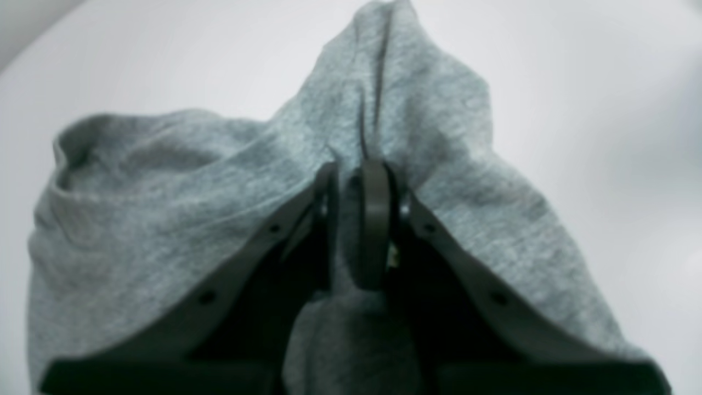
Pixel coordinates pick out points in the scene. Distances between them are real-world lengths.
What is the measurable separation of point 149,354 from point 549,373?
0.199 feet

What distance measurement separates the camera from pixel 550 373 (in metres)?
0.040

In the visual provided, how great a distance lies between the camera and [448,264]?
0.071 meters

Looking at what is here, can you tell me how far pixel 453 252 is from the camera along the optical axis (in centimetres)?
7.5

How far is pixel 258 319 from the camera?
2.76 inches

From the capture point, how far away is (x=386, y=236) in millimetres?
94

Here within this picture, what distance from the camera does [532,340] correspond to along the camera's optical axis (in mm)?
52

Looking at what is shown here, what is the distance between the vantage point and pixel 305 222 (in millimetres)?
90

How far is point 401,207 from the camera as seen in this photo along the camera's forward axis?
92 mm

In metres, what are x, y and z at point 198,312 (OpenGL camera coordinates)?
(-0.031, -0.022, -0.058)

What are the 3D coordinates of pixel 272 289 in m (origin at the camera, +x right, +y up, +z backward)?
(-0.021, -0.023, -0.075)

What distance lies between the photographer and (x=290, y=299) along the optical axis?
87mm

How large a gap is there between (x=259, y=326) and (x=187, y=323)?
0.062 feet

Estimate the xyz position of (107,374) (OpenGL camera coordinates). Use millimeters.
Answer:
(-33, -23, -39)
